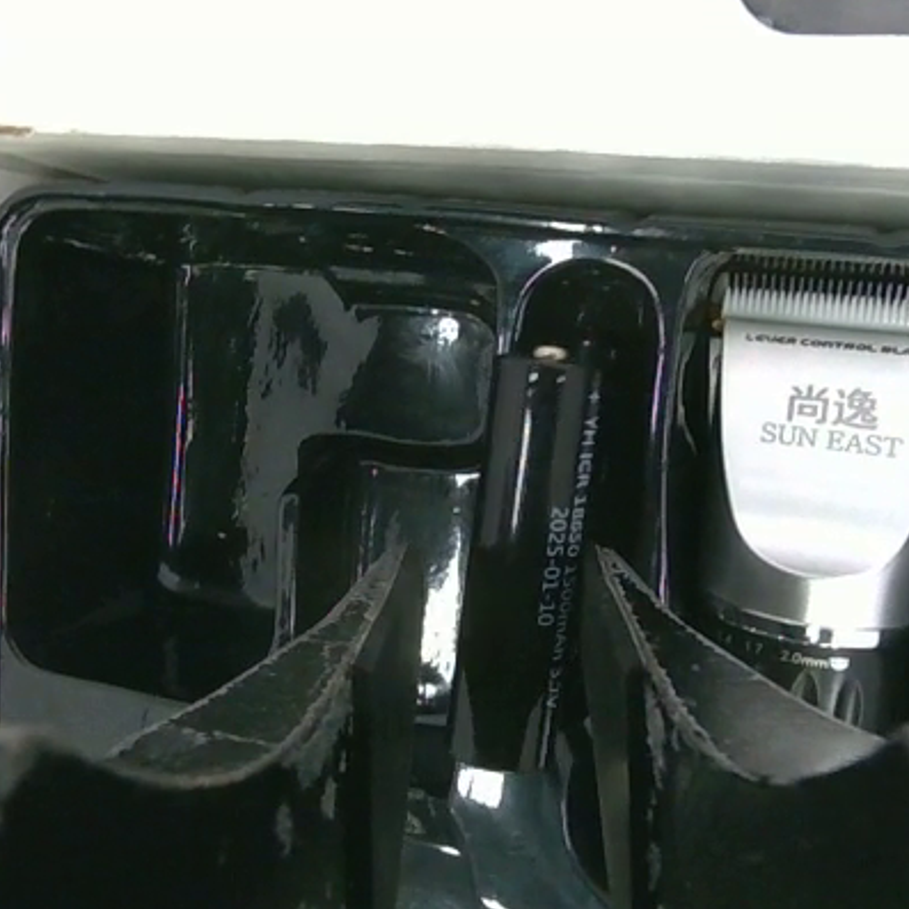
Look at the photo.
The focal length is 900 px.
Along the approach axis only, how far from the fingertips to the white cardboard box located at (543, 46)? 51mm in the pointing direction.
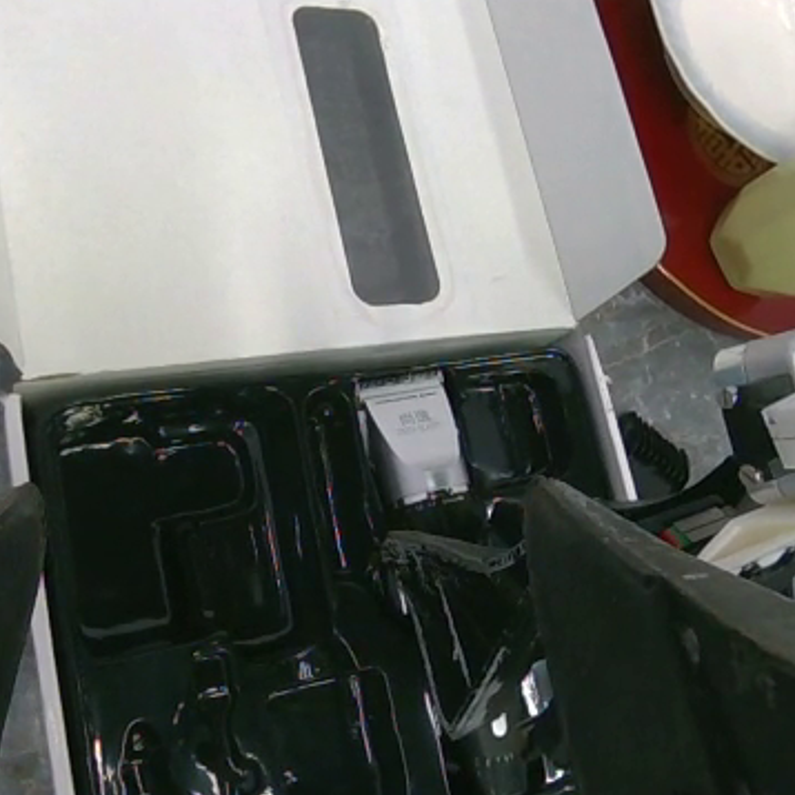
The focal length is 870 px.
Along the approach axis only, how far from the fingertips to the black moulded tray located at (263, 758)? 23mm in the pointing direction.
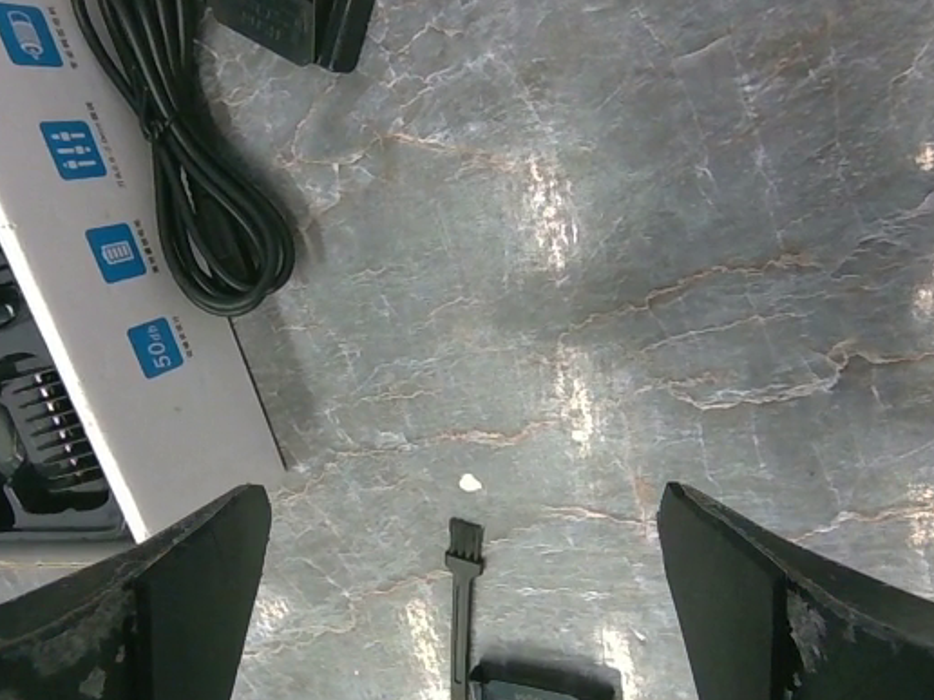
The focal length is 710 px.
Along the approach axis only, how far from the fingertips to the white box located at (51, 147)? 93mm in the pointing direction.
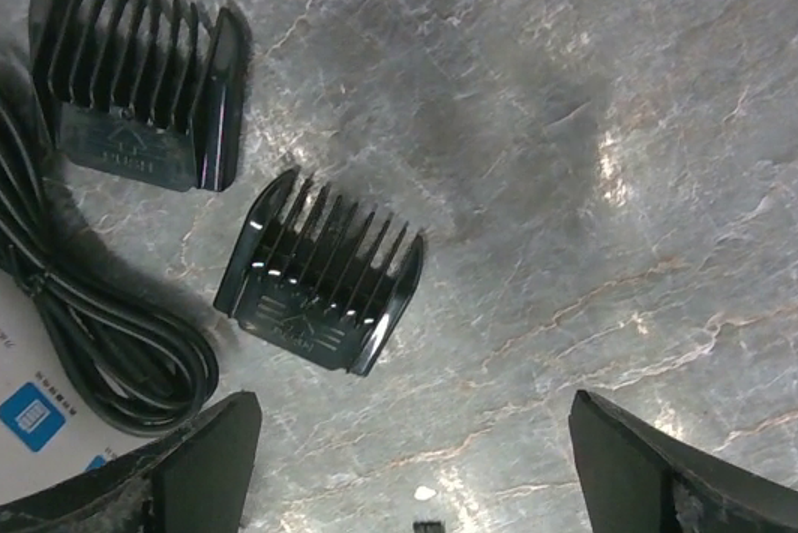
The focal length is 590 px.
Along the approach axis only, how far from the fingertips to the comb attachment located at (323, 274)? 34mm in the pointing direction.
